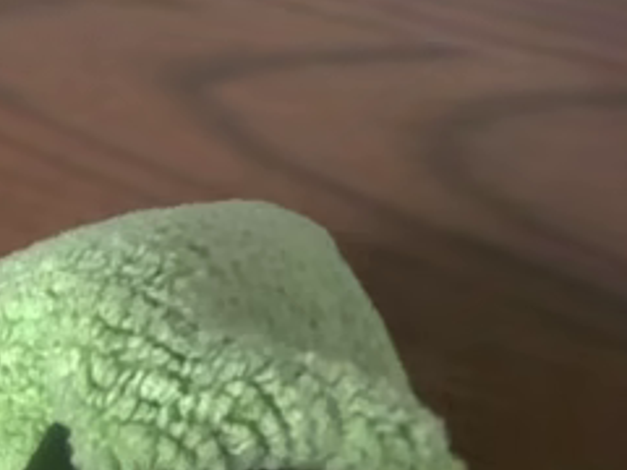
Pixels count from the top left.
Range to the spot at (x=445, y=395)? The spot at (x=445, y=395) has a depth from the camera of 0.258 meters.
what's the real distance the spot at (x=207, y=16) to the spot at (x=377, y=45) Measured point to point, the spot at (x=207, y=16) and the spot at (x=377, y=45) are 0.065 meters apart.
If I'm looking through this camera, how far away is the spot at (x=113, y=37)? The depth of the spot at (x=113, y=37) is 0.322 meters.
